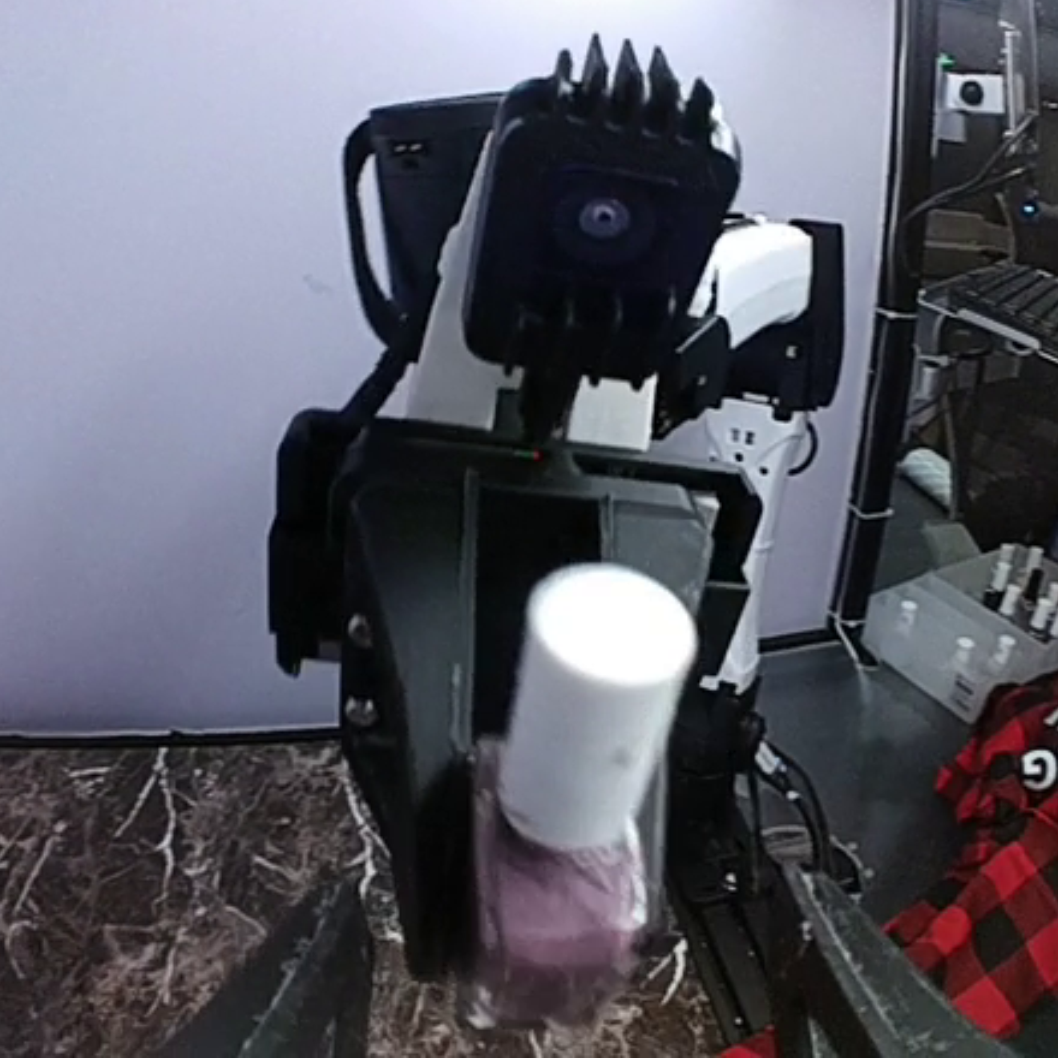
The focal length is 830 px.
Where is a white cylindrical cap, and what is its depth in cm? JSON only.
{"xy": [607, 660], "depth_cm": 7.4}
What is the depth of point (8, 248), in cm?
56.2
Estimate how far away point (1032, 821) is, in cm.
50.3
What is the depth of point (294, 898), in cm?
53.7
